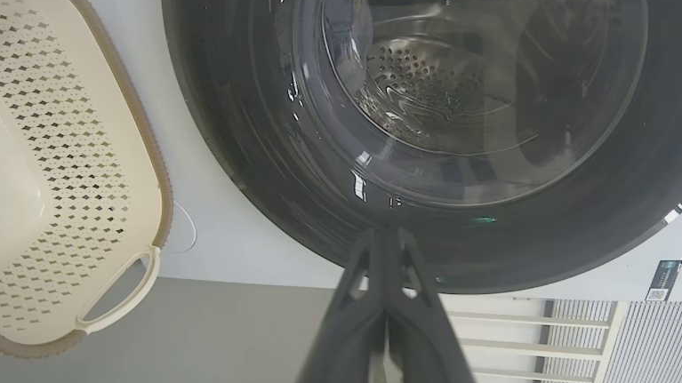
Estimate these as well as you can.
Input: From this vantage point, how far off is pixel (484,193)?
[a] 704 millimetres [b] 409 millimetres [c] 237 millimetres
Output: b
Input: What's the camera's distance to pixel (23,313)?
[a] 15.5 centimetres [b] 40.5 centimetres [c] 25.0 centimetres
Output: b
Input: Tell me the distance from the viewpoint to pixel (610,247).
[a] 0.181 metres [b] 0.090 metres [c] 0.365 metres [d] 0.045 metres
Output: c
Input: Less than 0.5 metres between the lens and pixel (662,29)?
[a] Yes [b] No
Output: a
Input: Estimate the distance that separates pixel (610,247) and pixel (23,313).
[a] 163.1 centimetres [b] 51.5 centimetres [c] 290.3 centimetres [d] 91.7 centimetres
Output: b
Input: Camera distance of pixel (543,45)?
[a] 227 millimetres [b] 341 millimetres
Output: b
